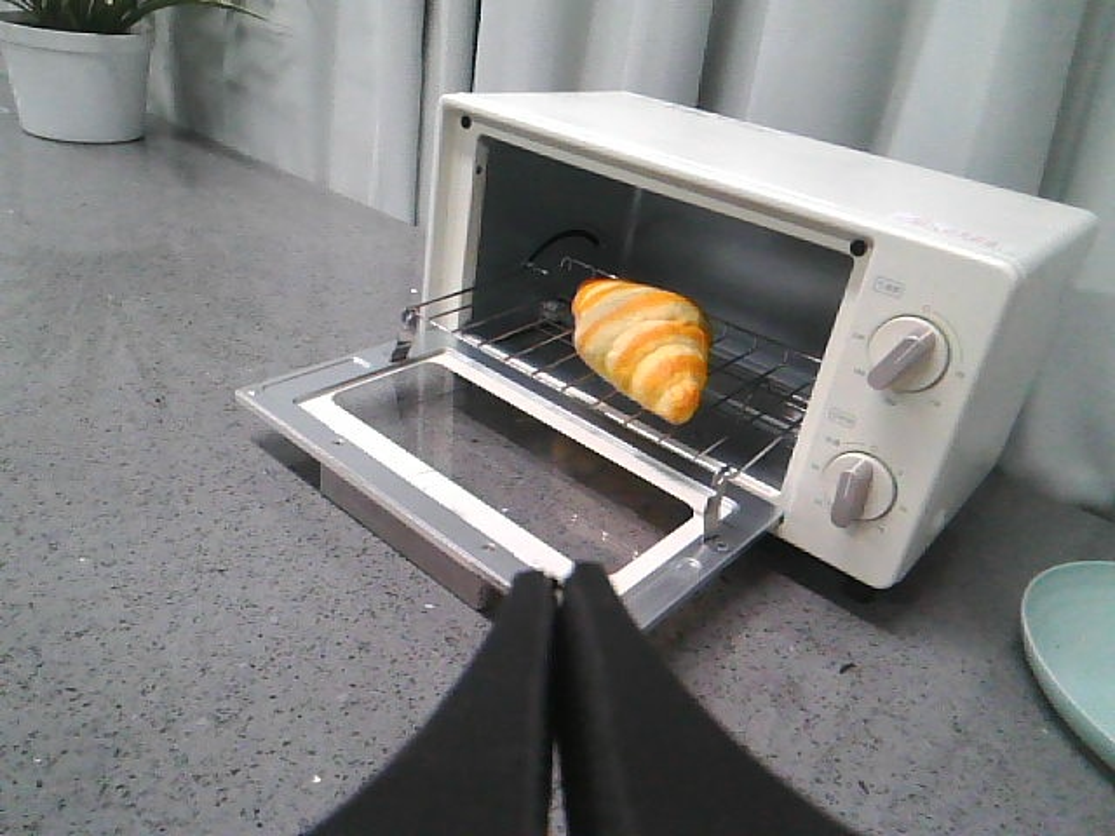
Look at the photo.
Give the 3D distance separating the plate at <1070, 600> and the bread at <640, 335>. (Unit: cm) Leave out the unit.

28.2

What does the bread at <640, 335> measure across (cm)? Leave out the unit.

6.6

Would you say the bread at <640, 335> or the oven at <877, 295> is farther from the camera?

bread

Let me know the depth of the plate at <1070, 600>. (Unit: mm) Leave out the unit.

481

